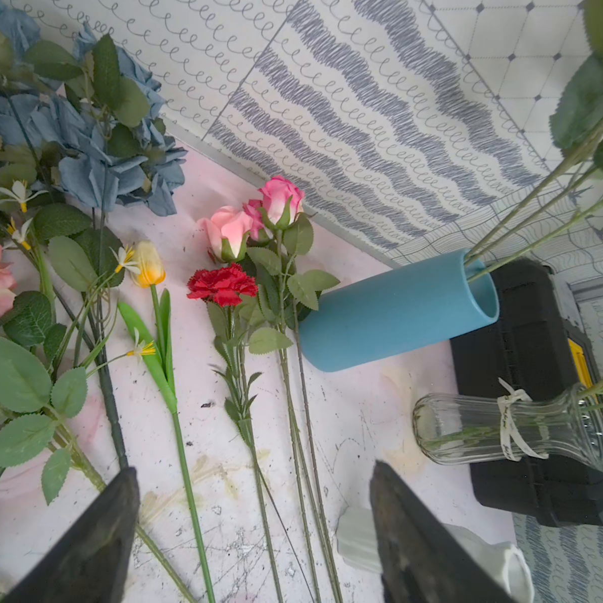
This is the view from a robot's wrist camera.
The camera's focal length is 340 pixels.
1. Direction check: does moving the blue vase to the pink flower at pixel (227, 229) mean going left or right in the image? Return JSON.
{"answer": "left"}
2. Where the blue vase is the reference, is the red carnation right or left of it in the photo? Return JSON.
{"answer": "left"}
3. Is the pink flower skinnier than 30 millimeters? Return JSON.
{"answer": false}
